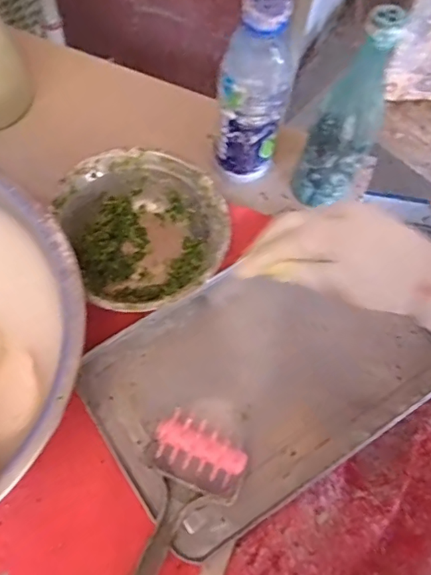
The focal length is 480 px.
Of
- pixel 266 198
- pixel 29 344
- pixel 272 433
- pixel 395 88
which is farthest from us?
pixel 266 198

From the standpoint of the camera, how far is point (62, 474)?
465 millimetres

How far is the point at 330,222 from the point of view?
1.125 ft

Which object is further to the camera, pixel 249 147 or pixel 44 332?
pixel 249 147

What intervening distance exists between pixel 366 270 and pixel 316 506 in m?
0.259

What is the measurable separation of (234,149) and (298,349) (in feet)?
0.775

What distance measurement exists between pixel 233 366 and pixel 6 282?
9.63 inches

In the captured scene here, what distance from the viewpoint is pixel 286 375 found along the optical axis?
0.511 m

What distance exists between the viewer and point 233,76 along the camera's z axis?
1.576 feet

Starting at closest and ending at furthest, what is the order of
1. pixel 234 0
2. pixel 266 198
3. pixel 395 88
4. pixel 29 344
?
pixel 29 344
pixel 395 88
pixel 266 198
pixel 234 0

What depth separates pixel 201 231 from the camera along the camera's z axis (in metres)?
0.561

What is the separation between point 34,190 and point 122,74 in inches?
7.99

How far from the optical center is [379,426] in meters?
0.479

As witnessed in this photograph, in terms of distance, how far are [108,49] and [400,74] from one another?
1.030 meters

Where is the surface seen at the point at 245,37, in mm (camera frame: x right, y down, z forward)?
(26, -223, 454)

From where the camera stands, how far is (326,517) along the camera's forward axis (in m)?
0.463

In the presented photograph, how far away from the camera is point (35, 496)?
456 mm

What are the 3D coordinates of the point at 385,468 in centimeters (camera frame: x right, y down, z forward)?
(19.4, 20.8, 55.1)

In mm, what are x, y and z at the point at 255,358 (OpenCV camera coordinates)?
(43, 77, 518)

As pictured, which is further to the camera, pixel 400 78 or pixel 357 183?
pixel 357 183

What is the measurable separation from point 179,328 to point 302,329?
0.134 meters

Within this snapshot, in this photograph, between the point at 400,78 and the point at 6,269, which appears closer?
the point at 6,269

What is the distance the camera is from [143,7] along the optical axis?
3.975ft
